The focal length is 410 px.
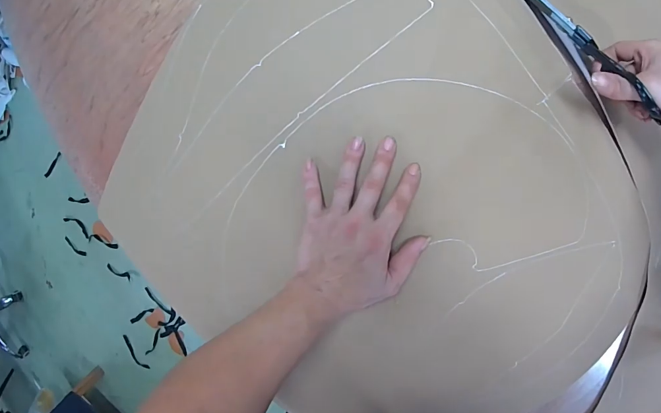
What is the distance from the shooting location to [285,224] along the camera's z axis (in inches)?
17.47

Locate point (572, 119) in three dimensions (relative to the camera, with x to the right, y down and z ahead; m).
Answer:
(0.271, -0.100, 0.393)

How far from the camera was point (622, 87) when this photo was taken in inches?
11.75

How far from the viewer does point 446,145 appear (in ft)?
1.349

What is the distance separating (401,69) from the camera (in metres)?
0.403

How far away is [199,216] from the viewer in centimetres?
44.5

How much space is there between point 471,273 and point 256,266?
24.3cm

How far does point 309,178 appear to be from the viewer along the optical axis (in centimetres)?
42.3

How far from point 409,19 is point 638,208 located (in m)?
0.363

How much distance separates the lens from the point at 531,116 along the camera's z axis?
397 mm

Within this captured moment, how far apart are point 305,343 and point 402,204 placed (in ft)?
0.552

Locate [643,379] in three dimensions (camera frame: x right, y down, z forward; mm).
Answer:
(434, 272, 424)

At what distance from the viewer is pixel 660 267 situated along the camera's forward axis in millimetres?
405

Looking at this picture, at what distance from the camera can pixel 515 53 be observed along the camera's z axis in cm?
38.6

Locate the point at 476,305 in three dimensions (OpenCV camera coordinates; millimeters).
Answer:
(164, 117, 437)
